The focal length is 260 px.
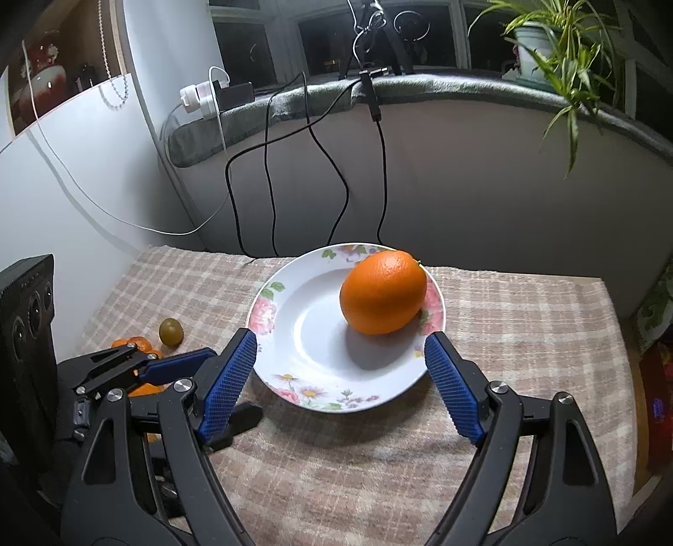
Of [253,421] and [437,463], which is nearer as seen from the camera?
[253,421]

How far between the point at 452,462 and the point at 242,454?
167 mm

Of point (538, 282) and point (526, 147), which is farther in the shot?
point (526, 147)

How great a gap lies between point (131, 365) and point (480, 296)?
0.309m

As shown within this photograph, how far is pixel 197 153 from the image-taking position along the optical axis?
420 millimetres

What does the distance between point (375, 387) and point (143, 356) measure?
16.8cm

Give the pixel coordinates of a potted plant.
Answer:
(559,50)

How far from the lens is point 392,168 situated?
35.0 cm

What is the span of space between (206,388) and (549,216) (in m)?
0.452

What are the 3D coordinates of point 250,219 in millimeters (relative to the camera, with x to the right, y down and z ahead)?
(-181, -94, 506)

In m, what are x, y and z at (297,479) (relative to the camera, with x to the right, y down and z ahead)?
(-0.031, 0.162, 0.144)

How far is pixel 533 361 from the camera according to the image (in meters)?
0.173

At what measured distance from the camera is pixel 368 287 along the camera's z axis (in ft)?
0.630

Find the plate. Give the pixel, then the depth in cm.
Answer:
(311, 357), 22.1 cm

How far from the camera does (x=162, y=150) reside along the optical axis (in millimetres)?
439

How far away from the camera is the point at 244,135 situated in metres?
0.370

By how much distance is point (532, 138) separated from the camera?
24.0cm

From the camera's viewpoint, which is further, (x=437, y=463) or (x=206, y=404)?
(x=437, y=463)

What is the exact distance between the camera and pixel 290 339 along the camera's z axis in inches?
9.17
